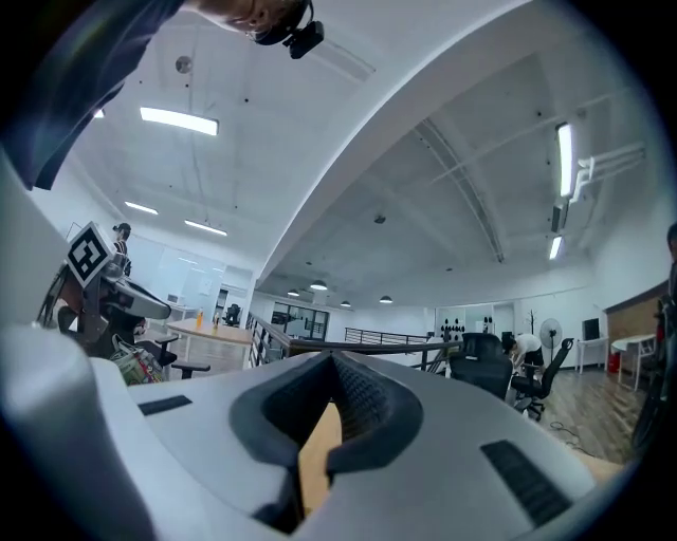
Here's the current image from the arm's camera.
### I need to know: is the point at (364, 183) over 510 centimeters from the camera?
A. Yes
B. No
B.

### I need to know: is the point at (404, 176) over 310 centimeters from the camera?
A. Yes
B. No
B.

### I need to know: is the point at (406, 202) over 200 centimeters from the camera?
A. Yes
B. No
A.

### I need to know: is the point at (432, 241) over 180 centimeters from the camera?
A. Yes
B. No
A.

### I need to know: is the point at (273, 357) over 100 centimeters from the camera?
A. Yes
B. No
A.

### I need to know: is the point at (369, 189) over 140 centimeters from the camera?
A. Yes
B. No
A.

